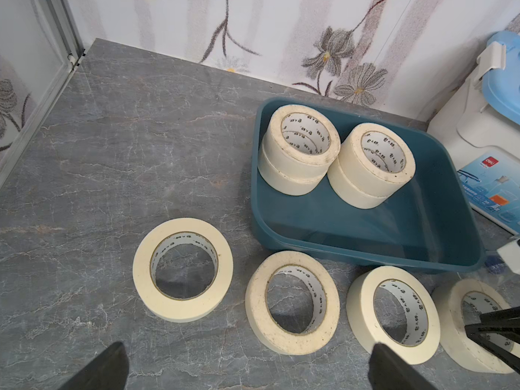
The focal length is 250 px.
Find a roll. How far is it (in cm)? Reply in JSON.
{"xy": [181, 231], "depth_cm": 31.4}
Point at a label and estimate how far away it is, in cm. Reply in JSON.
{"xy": [510, 194], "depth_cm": 43.5}
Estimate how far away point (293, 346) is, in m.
0.28
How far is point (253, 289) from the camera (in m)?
0.30
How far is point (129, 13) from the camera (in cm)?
46.3
